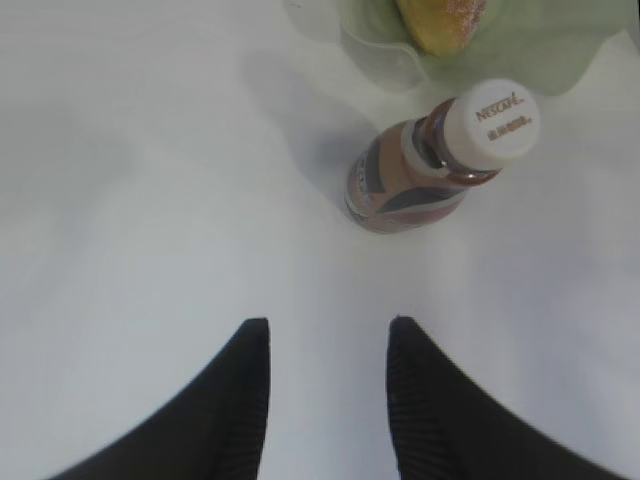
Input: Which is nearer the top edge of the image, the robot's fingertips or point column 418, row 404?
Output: the robot's fingertips
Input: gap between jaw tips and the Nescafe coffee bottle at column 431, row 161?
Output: 0.118m
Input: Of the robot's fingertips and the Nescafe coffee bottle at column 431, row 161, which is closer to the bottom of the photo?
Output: the robot's fingertips
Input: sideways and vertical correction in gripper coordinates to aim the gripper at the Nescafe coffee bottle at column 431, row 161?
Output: 0.045m right and 0.022m up
